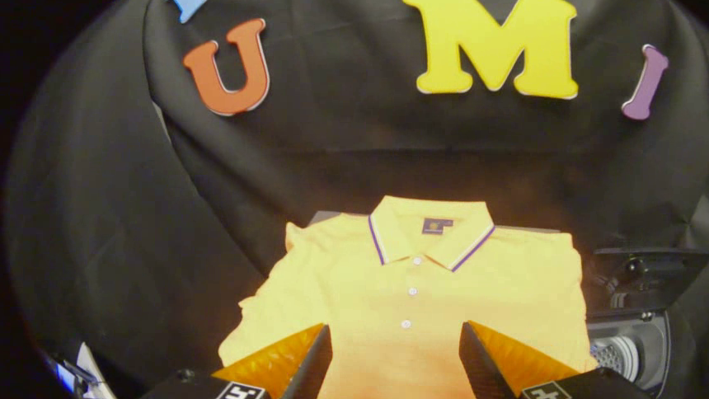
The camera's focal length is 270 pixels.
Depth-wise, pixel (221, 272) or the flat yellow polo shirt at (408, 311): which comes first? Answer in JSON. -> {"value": "flat yellow polo shirt at (408, 311)"}
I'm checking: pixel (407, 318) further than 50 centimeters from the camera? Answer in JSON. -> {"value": false}
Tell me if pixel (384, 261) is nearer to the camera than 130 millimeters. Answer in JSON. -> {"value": false}
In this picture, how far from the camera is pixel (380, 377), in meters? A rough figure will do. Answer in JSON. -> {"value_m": 0.18}
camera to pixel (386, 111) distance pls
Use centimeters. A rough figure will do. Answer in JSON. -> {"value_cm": 61}
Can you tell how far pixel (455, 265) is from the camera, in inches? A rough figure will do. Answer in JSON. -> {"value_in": 10}
